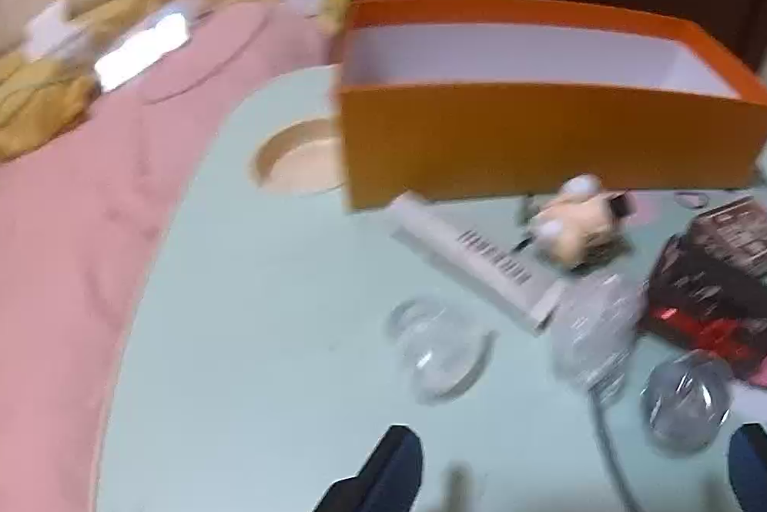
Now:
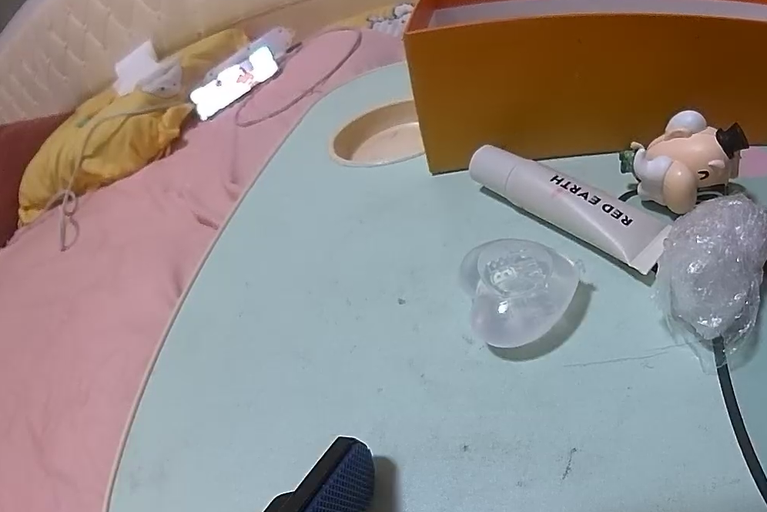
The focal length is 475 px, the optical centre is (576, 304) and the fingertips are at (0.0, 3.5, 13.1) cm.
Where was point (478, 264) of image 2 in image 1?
[402, 318]
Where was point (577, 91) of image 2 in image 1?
[482, 146]
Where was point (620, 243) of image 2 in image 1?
[518, 300]
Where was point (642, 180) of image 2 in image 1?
[538, 236]
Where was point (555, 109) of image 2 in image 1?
[462, 161]
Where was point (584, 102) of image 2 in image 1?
[488, 155]
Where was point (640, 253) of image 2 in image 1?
[535, 305]
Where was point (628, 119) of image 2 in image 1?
[529, 168]
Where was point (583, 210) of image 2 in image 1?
[486, 272]
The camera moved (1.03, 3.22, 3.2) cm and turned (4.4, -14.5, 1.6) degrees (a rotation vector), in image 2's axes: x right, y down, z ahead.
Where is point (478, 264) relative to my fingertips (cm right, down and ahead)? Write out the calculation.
Match in image 1: (402, 318)
Lens distortion: small
Corrected for the turn = (402, 318) rotated by (-4.4, 14.5, -1.6) degrees = (530, 356)
Shift in y = 356 − 264 = 92 px
Pixels from centre = 356 − 304 = 52 px
Depth = (focal length × move down − pixels from centre × move ahead) / shift = (475 × 3.22 − 52 × 3.2) / 92 = (1529.5 − 166.4) / 92 = 1363.1 / 92 = 14.8 cm
Right of the camera = (x − centre x) × depth / focal length = (478 − 576) × 14.8 / 475 = -3.1 cm
Down from the camera = (y − centre y) × depth / focal length = (264 − 304) × 14.8 / 475 = -1.2 cm
Offset = (right, down, depth) − fingertips = (-3.1, -1.2, 14.8) − (0.0, 3.5, 13.1) = (-3.1, -4.7, 1.7) cm
If I closed now, would that point be between the fingertips? no
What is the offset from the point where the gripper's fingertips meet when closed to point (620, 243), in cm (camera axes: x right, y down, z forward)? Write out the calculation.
Match in image 1: (518, 300)
Lens distortion: small
Corrected for the turn = (518, 300) rotated by (-4.4, 14.5, -1.6) degrees = (639, 337)
Shift in y = 337 − 243 = 94 px
Pixels from centre = 337 − 304 = 33 px
Depth = (focal length × move down − pixels from centre × move ahead) / shift = (475 × 3.22 − 33 × 3.2) / 94 = (1529.5 − 105.6) / 94 = 1423.9 / 94 = 15.1 cm
Right of the camera = (x − centre x) × depth / focal length = (620 − 576) × 15.1 / 475 = 1.4 cm
Down from the camera = (y − centre y) × depth / focal length = (243 − 304) × 15.1 / 475 = -1.9 cm
Offset = (right, down, depth) − fingertips = (1.4, -1.9, 15.1) − (0.0, 3.5, 13.1) = (1.4, -5.4, 2.0) cm
If I closed now, would that point be between the fingertips? no
